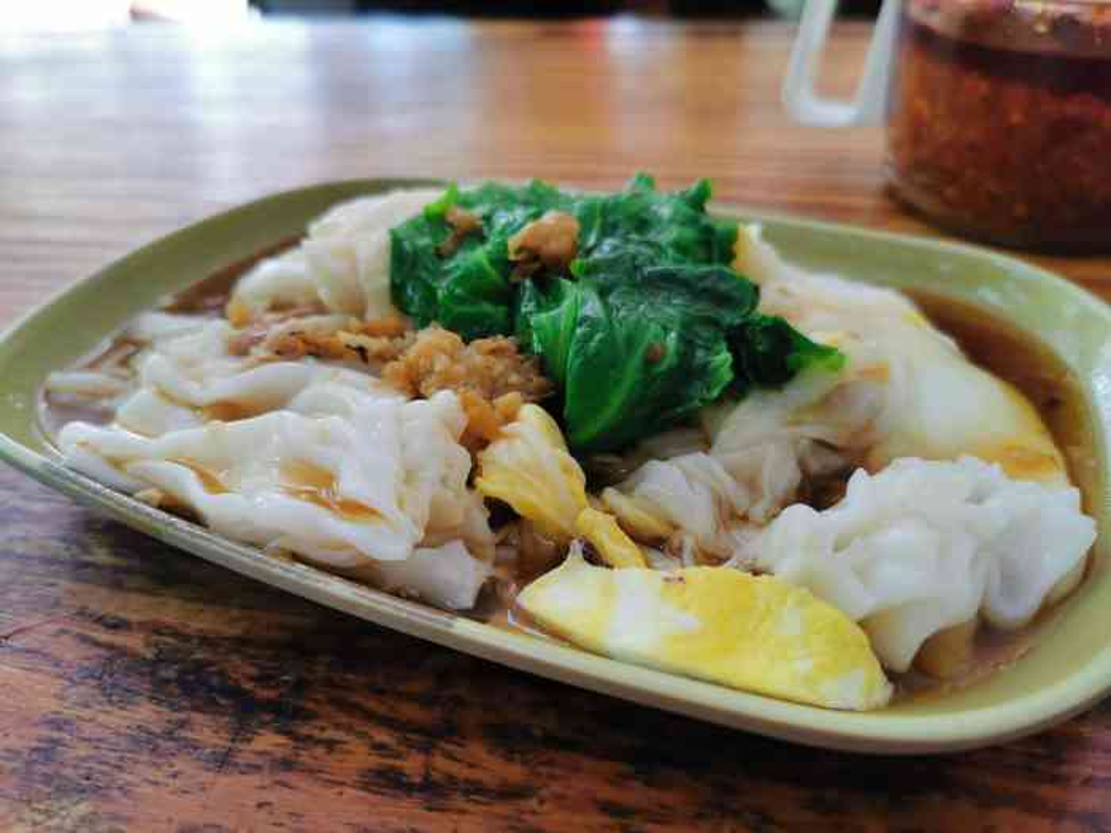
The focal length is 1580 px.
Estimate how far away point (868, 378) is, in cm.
32.7
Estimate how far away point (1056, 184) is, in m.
0.419
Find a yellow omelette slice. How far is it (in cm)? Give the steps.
Location: (715, 630)
Opposite edges: (527, 589), (886, 678)
Size in the image = sqrt((886 - 527)^2 + (678 - 589)^2) = 370 px
Actual size ≈ 6.2 cm
Distance = focal length * actual size / size in the image = 1580 * 6.2 / 370 = 26.5 cm
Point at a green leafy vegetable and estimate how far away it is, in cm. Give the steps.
Location: (603, 302)
Opposite edges: (391, 232), (838, 368)
Size in the image = sqrt((838 - 391)^2 + (368 - 232)^2) = 467 px
Actual size ≈ 9.9 cm
Distance = focal length * actual size / size in the image = 1580 * 9.9 / 467 = 33.5 cm
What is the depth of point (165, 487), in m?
0.298
